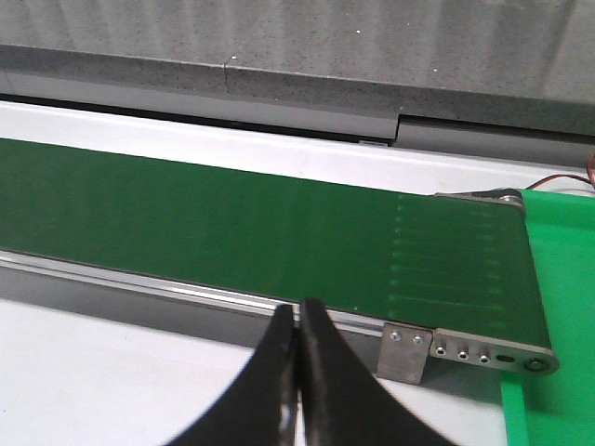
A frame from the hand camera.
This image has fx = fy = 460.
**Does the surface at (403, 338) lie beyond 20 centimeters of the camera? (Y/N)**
Y.

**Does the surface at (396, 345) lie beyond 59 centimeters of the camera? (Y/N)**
N.

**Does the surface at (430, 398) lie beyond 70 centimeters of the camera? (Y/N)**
N.

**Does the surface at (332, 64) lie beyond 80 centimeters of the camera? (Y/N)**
N.

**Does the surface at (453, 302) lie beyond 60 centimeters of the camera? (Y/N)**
N.

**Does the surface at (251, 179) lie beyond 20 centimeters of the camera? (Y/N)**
Y.

